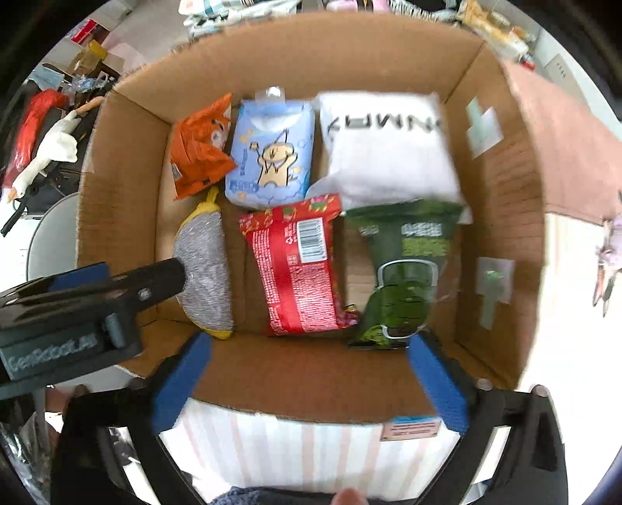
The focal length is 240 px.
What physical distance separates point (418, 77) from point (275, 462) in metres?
0.445

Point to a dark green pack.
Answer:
[404,267]

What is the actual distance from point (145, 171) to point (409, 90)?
10.26 inches

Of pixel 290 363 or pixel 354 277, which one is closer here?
pixel 290 363

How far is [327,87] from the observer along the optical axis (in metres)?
0.179

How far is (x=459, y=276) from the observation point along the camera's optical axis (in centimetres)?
17.8

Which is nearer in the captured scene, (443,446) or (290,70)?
(290,70)

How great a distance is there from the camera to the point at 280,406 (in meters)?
0.118

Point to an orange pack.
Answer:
(198,155)

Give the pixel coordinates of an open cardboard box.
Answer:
(116,202)

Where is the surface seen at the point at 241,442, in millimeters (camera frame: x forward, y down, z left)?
(226, 221, 82)

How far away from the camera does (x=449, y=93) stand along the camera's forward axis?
156 mm

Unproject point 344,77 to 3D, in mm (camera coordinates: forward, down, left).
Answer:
(163, -164, -32)

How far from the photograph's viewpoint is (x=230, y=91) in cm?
17.8

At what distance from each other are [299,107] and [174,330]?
230 mm

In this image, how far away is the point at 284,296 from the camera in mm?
181

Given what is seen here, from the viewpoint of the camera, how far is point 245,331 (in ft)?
0.685

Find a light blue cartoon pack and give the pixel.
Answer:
[271,155]

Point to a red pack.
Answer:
(299, 267)

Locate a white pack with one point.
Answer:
(388,147)

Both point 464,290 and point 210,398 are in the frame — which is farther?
point 464,290

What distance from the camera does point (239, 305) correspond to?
0.680 feet

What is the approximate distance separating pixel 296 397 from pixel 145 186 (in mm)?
217
